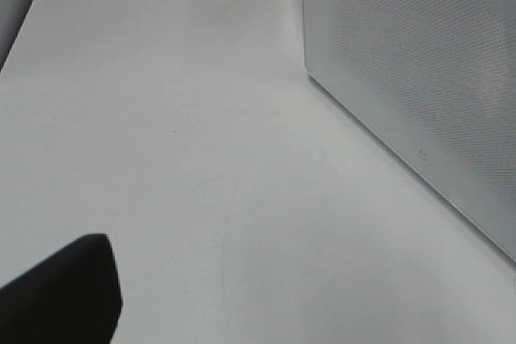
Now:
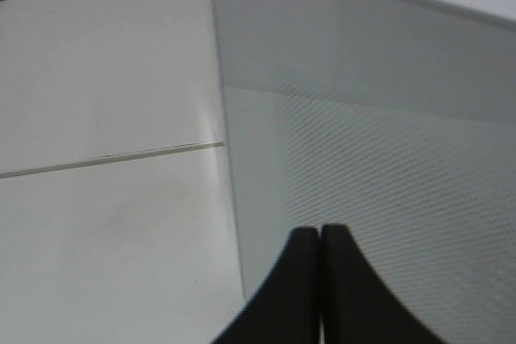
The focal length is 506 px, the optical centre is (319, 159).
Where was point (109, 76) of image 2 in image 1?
out of view
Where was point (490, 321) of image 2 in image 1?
[433, 49]
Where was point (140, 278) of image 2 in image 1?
[236, 54]
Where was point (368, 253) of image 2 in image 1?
[377, 19]
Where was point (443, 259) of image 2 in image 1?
[413, 15]
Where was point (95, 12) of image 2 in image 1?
out of view
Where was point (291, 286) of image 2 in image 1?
on the gripper
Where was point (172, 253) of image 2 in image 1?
[257, 41]
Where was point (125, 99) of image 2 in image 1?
out of view
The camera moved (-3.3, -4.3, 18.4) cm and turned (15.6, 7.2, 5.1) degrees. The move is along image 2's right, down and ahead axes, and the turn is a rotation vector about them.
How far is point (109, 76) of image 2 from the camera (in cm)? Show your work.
Same point in image 1: out of view, so can't triangulate
Depth ≈ 72.7 cm
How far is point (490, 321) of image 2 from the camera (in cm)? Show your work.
Same point in image 1: (433, 49)
Lens distortion: small
With the camera's turn undone = (433, 49) rotated by (-15.6, -7.2, -5.1) degrees = (362, 183)
Disparity in y = 183 - 321 = -138 px
Pixels from centre = 183 - 159 = 24 px
Depth = (focal length · move down - pixels from centre · move ahead) / disparity = (506 · (-4.3) - 24 · 18.4) / (-138) = (-2175.8 - 441.6) / (-138) = -2617.4 / (-138) = 19.0 cm
